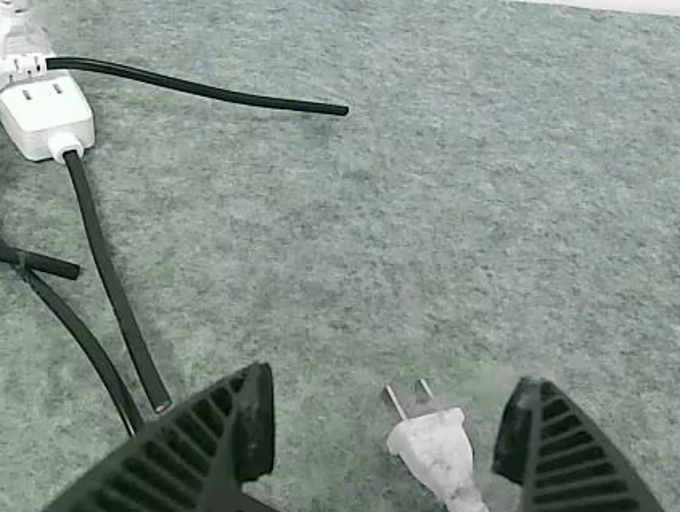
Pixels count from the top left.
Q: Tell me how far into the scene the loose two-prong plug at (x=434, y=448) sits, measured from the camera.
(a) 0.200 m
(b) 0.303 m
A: a
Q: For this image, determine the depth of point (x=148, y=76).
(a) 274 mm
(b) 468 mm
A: a
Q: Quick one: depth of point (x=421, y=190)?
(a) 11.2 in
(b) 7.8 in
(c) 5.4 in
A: a
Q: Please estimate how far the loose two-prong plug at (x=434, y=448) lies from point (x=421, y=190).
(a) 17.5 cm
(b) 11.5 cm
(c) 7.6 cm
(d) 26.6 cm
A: b
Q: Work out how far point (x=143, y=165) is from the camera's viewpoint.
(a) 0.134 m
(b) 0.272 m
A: b
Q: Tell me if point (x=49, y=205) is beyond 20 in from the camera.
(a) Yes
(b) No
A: b
